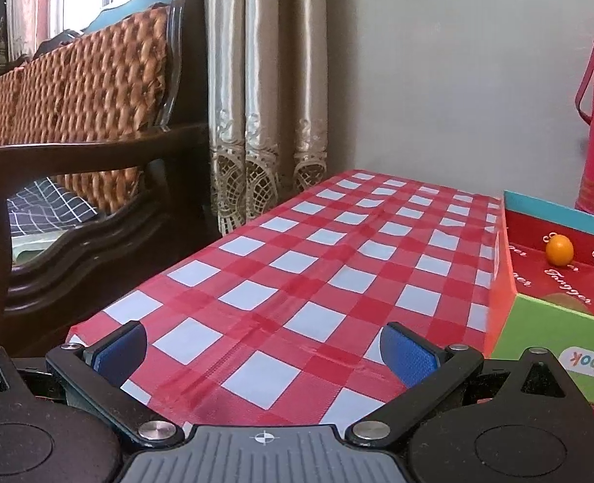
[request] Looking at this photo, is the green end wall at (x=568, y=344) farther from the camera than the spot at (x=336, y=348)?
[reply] no
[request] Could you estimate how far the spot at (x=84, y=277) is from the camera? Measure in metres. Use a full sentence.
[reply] From where the picture was taken, the spot at (x=84, y=277) is about 0.537m away.
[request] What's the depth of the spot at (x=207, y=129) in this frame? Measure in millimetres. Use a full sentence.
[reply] Relative to the camera, the spot at (x=207, y=129) sits at a depth of 661mm.
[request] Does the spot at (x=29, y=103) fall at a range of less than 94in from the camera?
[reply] yes
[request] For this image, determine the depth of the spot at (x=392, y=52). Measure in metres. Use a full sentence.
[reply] Seen from the camera, the spot at (x=392, y=52) lies at a depth of 0.574m.
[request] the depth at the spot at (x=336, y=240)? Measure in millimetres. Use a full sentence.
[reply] From the lens, the spot at (x=336, y=240) is about 360mm away.
